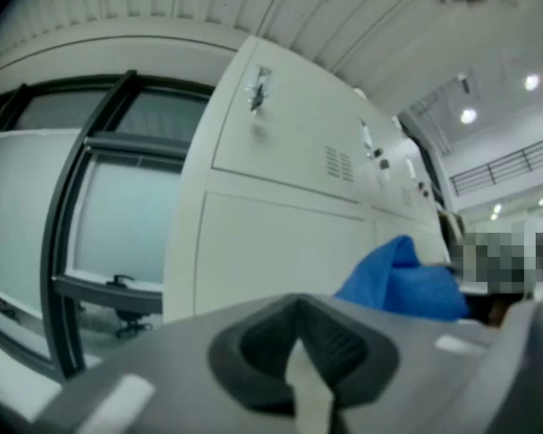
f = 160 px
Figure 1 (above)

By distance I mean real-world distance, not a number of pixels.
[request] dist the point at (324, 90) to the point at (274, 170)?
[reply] Around 31.4cm, point to point.
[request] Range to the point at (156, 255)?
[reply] The camera is 75.0cm from the point at (156, 255).
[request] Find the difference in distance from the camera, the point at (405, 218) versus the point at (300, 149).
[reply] Close to 9.7cm.
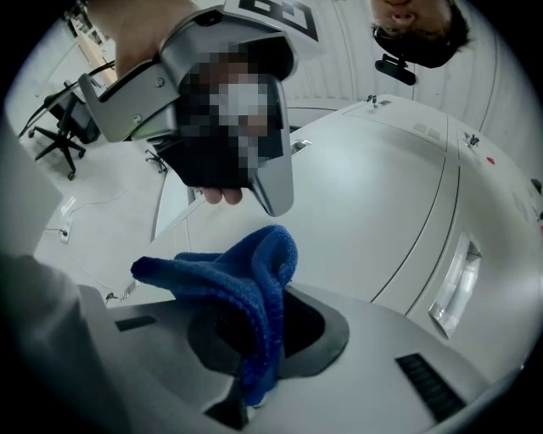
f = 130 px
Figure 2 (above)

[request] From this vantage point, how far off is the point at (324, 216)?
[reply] 13.3cm, roughly.
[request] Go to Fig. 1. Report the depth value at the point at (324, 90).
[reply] Depth: 32.8cm.
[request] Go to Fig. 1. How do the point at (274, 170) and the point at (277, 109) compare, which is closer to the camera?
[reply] The nearer one is the point at (274, 170).
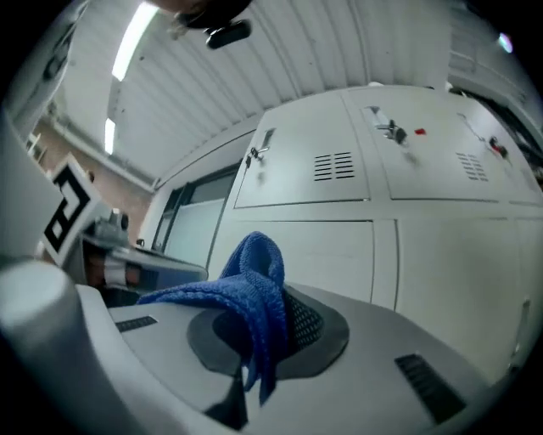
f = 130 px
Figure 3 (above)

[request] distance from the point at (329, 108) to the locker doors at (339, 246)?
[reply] About 37.5cm.
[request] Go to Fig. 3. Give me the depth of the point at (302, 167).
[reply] Maybe 23.5cm.
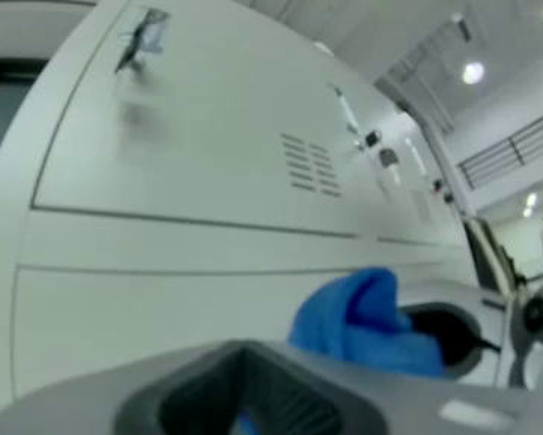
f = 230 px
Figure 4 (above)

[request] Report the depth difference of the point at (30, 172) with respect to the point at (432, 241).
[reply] My estimate is -28.1cm.
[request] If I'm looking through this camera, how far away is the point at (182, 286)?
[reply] The camera is 11.1cm from the point at (182, 286).
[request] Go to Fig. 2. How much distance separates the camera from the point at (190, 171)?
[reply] Depth: 9.1cm.
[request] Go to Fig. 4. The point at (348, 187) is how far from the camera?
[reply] Estimated at 24.6cm.
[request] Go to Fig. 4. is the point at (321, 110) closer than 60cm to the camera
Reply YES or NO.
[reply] YES
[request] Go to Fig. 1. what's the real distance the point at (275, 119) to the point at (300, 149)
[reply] approx 6.7cm
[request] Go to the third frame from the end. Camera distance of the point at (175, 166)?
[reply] Approximately 8.8cm.
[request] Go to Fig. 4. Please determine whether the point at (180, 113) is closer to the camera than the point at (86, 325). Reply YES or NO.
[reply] NO
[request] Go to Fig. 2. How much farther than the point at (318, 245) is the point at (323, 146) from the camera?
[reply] Just about 8.2cm.
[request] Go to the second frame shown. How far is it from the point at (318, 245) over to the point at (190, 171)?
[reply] Around 13.2cm.
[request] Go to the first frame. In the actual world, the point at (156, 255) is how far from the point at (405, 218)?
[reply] approx 107.2cm
